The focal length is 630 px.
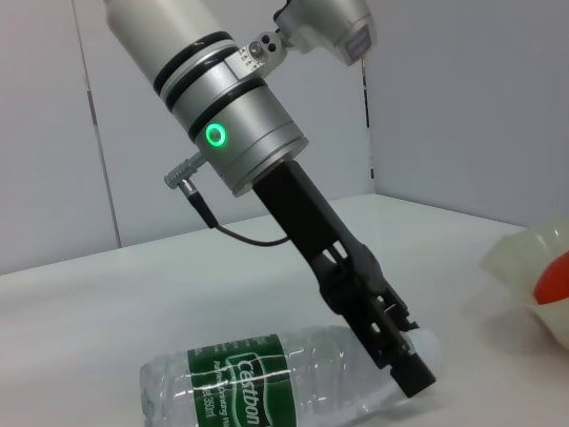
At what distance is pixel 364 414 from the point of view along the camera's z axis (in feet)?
1.262

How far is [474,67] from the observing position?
759mm

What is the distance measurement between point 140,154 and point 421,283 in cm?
45.1

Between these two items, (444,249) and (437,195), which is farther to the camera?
(437,195)

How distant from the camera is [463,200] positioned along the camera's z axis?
0.824 m

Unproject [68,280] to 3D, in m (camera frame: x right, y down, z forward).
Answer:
(-0.253, 0.078, 0.744)

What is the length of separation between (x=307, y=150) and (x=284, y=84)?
10.5cm

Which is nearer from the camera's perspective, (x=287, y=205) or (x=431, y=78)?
(x=287, y=205)

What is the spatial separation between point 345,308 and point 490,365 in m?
0.151

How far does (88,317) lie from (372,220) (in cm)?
40.0

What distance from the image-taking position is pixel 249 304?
596 mm

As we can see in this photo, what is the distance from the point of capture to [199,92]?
34.7 cm

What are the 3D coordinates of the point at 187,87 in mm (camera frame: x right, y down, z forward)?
(-53, -69, 349)

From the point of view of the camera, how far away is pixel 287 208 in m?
0.341

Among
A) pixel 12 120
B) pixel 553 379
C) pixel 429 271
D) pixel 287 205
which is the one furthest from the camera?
pixel 12 120

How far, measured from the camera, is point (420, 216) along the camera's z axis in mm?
844

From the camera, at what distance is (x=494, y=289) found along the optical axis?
1.856 feet

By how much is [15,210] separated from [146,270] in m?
0.212

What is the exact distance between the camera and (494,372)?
16.69 inches

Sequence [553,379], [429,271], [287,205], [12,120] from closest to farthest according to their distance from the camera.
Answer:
[287,205]
[553,379]
[429,271]
[12,120]

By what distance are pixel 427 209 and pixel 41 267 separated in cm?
51.6

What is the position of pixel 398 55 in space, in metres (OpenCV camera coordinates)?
(0.156, -0.218, 0.888)

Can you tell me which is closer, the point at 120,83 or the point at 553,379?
the point at 553,379
